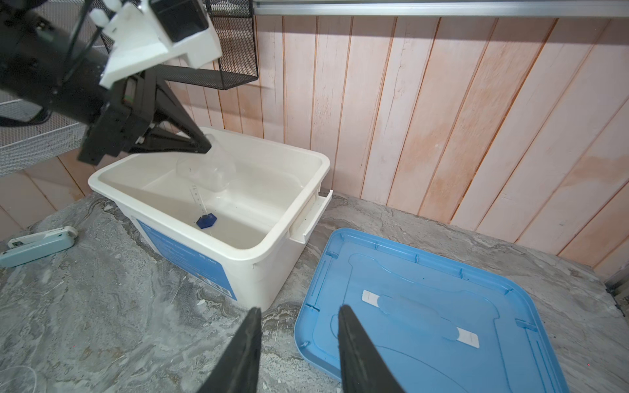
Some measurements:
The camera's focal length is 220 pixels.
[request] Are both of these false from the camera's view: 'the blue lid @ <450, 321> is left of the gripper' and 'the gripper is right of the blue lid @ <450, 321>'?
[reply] yes
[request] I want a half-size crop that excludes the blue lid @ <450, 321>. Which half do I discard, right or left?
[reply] right
